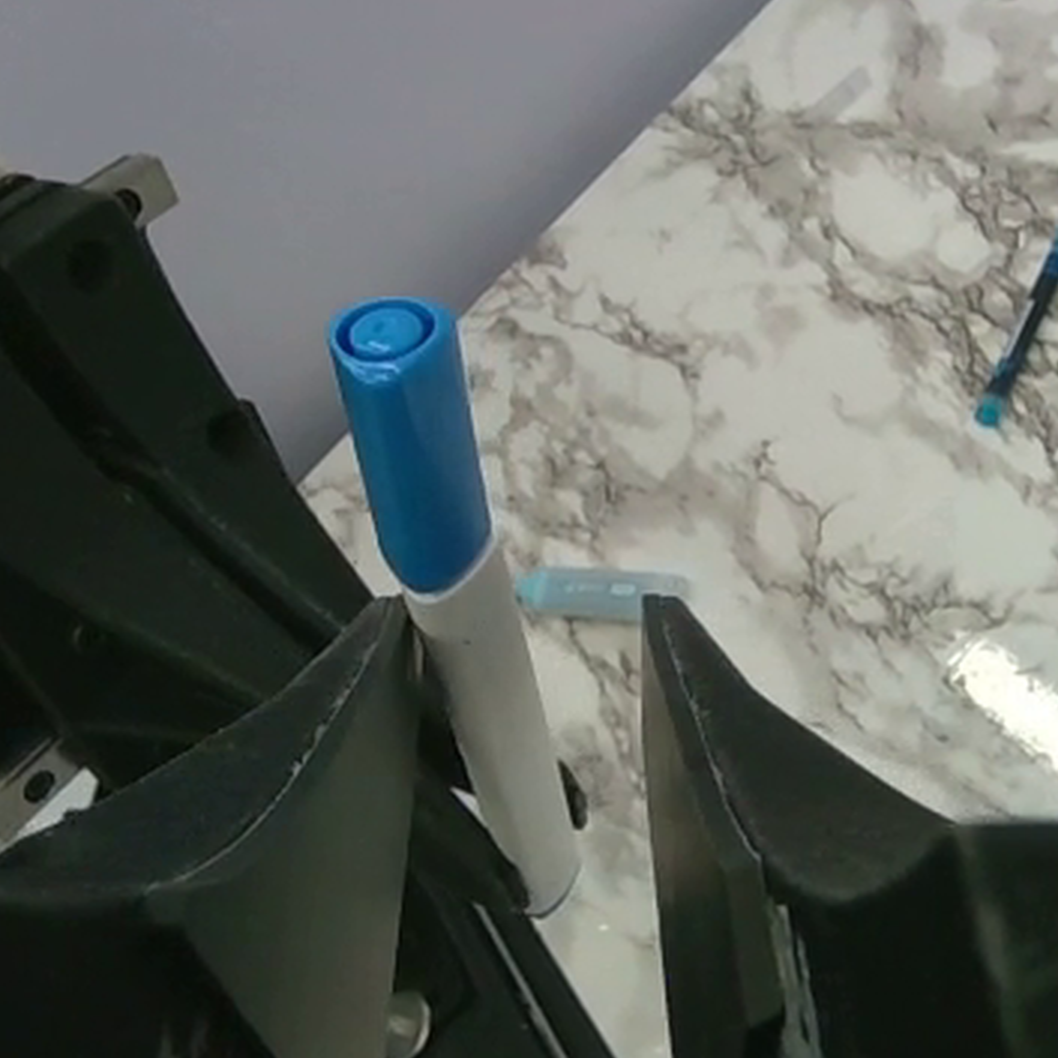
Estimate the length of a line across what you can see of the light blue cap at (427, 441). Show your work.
Real size ≈ 1.2 cm
Edge pixels: (358, 457), (472, 431)
Size in the image = sqrt((472 - 358)^2 + (457 - 431)^2) = 117 px
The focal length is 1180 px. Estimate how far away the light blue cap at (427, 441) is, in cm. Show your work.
Depth = focal length * real size / size in the image = 1180 * 1.2 / 117 = 12.1 cm
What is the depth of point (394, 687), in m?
0.119
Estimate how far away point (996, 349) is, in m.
0.515
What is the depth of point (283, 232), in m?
0.686
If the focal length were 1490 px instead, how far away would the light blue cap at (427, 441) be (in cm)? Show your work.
Depth = focal length * real size / size in the image = 1490 * 1.2 / 117 = 15.3 cm
